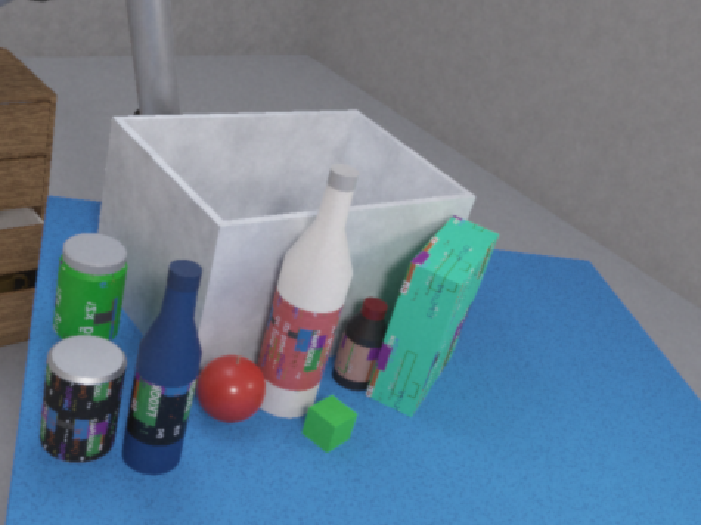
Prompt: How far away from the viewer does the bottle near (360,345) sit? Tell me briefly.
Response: 106 cm or so.

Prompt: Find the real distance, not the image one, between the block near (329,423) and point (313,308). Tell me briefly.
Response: Best guess: 13 cm.

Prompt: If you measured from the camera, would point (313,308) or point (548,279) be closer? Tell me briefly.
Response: Point (313,308), it seems.

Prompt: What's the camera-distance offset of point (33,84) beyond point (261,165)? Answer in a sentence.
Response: It's 87 cm deeper.

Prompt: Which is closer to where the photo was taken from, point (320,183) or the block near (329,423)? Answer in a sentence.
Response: It looks like the block near (329,423) is nearer.

